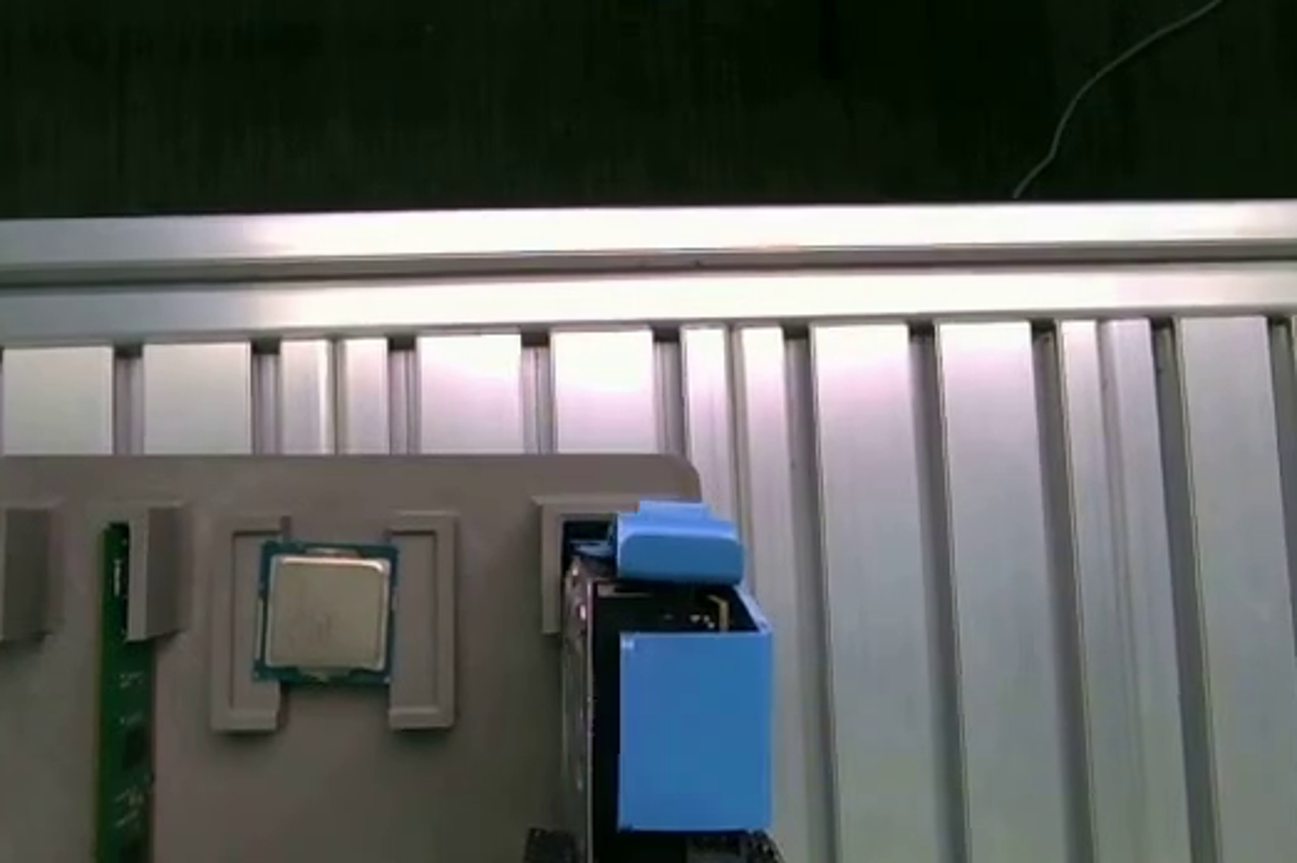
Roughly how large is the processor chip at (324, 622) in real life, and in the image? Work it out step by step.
True size ≈ 3.6 cm
Edge pixels: (322, 680), (329, 546)
Apparent size = √((329 - 322)² + (680 - 546)²) = 134 px
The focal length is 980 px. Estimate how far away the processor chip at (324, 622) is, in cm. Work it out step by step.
Depth = focal length × true size / apparent size = 980 × 3.6 / 134 = 26.3 cm
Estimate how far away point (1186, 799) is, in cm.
29.7
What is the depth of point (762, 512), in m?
0.29
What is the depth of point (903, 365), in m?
0.30
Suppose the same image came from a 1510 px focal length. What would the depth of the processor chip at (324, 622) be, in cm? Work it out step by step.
Depth = focal length × true size / apparent size = 1510 × 3.6 / 134 = 40.6 cm
